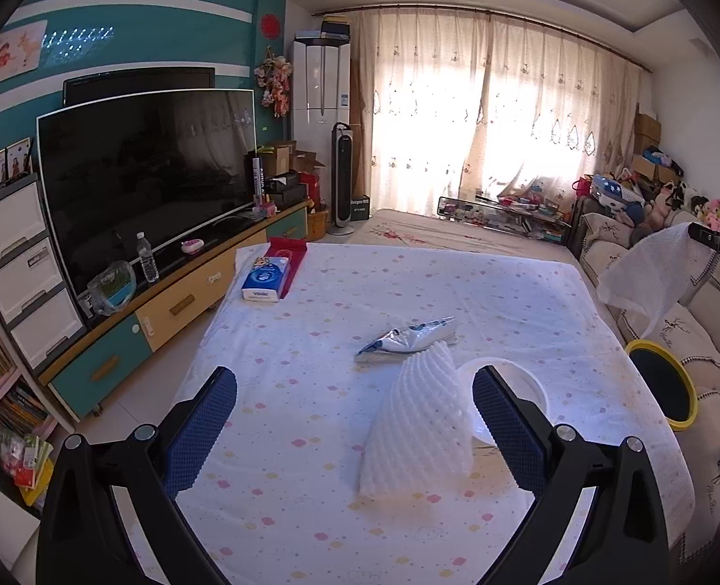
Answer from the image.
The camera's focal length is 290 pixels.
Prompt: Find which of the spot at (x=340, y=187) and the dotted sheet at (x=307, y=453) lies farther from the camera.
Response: The spot at (x=340, y=187) is more distant.

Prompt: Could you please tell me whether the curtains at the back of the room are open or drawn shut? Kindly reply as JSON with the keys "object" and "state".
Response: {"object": "curtains", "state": "drawn shut"}

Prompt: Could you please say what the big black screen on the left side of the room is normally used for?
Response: It is normally used for watching programmes, films and other videos.

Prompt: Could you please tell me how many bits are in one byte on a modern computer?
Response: Eight bits

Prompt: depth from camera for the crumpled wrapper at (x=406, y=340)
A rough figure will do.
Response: Maybe 31 cm.

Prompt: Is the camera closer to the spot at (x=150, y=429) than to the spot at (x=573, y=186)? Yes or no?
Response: yes

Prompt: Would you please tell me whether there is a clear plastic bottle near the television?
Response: Yes, there is a clear plastic bottle near the television.

